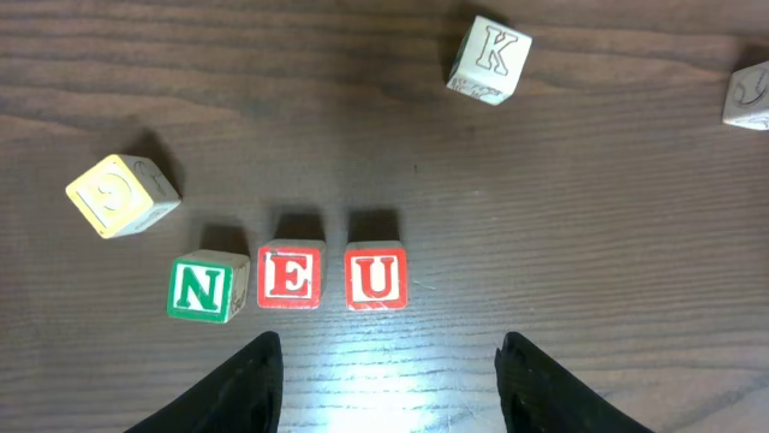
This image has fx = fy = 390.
- The green-lettered cube closer than 80 mm to the fingertips?
= No.
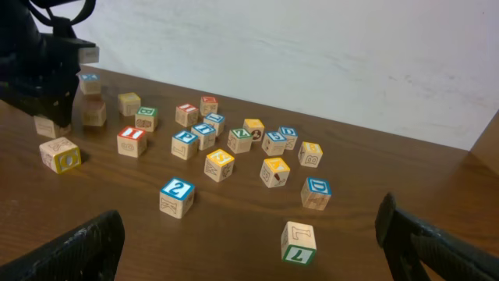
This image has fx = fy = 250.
- The yellow-faced cube at x=219, y=164 closer than 100 mm to the fingertips?
= No.
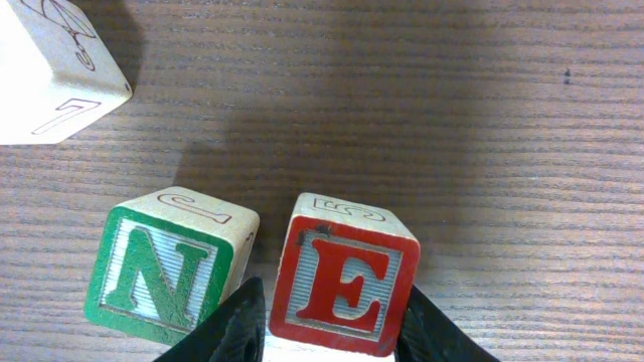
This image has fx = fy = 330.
- The cube at x=352, y=247 closer than 40 mm to the fingertips?
= Yes.
